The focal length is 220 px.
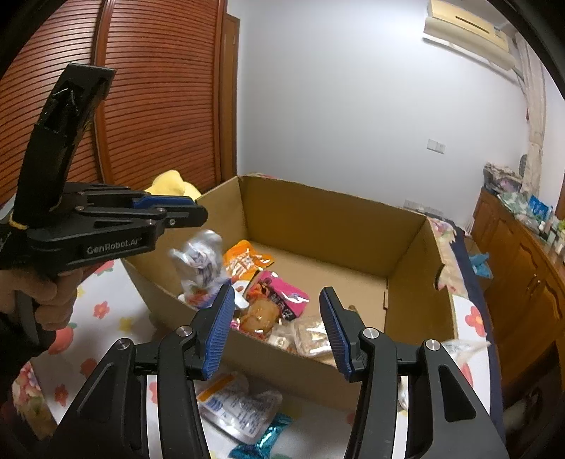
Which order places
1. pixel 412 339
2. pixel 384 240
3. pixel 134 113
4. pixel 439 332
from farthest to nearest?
1. pixel 134 113
2. pixel 384 240
3. pixel 412 339
4. pixel 439 332

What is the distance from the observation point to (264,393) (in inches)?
6.69

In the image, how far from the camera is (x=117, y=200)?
147 mm

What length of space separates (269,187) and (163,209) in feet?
0.711

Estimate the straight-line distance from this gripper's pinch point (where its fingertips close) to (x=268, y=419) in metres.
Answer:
0.134

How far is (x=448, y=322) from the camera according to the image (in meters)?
0.121

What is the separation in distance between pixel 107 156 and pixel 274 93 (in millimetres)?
1672

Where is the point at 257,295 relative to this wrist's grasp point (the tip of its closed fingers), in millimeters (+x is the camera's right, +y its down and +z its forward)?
(-25, 42, 138)

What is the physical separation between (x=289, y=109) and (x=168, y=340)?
6.895 feet

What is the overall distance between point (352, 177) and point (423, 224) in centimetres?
177.7

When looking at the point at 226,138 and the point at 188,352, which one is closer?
the point at 188,352

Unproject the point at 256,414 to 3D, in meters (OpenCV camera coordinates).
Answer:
(-0.018, 0.165, 0.147)

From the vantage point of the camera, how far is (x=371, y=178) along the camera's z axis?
70.96 inches

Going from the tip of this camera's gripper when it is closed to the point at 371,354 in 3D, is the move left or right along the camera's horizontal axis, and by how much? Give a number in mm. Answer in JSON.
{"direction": "right", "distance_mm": 33}

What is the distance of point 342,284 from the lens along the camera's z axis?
31.4cm

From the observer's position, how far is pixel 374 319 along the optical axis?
10.13 inches

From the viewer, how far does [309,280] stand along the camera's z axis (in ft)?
1.055

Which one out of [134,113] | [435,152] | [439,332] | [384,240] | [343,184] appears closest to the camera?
[439,332]

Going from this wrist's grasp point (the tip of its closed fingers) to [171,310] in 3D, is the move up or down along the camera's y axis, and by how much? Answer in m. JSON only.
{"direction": "down", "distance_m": 0.029}

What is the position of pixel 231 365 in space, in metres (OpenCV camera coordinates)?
(-0.046, 0.135, 0.191)

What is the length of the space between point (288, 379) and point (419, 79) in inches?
80.97

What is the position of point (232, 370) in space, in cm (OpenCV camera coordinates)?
(-4.8, 14.9, 20.1)

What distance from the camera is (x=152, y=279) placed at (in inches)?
8.53

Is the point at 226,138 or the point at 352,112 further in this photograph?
the point at 226,138

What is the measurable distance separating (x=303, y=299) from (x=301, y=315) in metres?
0.024

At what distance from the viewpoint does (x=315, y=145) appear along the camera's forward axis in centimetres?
187.5

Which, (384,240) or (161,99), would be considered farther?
(161,99)
